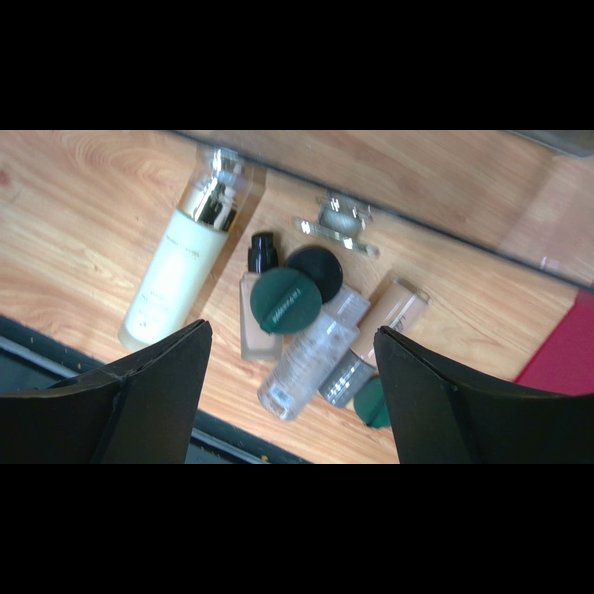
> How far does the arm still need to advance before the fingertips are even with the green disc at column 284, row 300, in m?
0.05
